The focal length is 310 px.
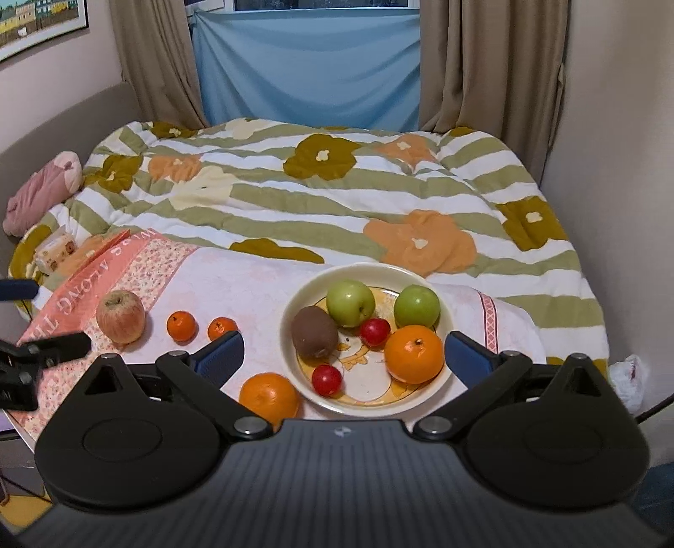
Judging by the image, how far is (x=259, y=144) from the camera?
1116mm

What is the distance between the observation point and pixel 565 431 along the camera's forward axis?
0.05 meters

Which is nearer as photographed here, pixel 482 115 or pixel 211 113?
pixel 482 115

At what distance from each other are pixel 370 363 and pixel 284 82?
1450mm

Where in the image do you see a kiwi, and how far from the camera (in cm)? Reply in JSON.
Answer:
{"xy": [315, 332], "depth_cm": 31.5}

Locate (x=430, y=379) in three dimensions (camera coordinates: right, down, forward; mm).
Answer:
(91, 119, 295)

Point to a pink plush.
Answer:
(42, 190)

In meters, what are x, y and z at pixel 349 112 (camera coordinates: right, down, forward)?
(0.039, -0.717, 1.403)

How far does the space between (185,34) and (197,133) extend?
1.776 ft

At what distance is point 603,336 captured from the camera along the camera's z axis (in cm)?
47.3

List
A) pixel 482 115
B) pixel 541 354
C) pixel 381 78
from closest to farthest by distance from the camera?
pixel 541 354
pixel 482 115
pixel 381 78

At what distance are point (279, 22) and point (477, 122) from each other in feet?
3.31

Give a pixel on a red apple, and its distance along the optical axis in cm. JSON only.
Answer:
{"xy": [121, 323], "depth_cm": 30.7}

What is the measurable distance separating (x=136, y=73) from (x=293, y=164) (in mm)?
1174

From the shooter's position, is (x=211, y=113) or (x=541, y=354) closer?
(x=541, y=354)

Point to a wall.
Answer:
(624, 169)

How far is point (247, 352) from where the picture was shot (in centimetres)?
34.2

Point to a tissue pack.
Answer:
(55, 249)

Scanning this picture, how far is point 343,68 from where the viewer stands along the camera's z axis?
49.86 inches

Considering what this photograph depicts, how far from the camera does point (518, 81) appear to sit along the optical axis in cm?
98.0

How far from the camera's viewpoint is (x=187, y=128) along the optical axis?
4.698ft

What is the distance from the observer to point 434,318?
330mm

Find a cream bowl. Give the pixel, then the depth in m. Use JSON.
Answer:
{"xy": [367, 268], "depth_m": 0.393}
